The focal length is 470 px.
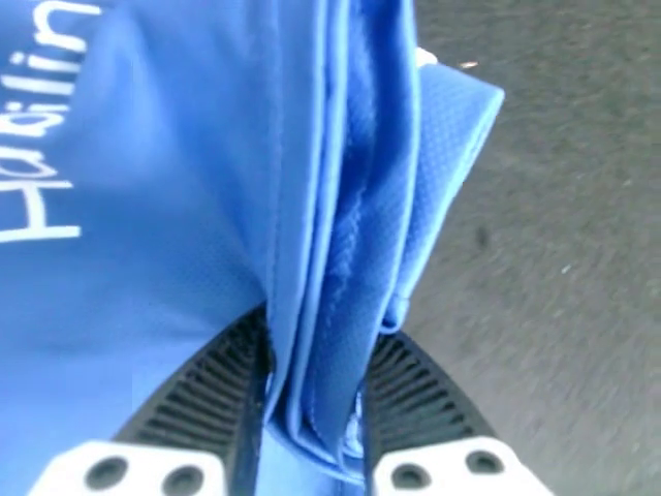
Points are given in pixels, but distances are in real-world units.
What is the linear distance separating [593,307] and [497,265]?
4.2 centimetres

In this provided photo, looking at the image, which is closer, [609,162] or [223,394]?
[223,394]

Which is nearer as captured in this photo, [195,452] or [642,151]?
[195,452]

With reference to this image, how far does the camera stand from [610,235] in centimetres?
17.1

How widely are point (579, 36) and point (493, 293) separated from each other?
0.098 metres

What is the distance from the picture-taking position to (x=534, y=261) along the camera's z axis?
16.3cm

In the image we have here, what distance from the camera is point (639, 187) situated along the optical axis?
17.4cm

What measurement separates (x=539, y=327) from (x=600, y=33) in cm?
10.8

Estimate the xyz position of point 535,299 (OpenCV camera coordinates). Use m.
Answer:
(0.073, 0.020, 0.163)

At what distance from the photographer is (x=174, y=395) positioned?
0.095 m

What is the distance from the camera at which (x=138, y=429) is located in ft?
0.282

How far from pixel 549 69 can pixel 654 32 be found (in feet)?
0.169

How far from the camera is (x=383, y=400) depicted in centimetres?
9.6

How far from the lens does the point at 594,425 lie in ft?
0.554

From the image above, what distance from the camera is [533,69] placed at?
16.3 centimetres

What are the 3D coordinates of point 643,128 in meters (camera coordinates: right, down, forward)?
(0.118, -0.042, 0.175)
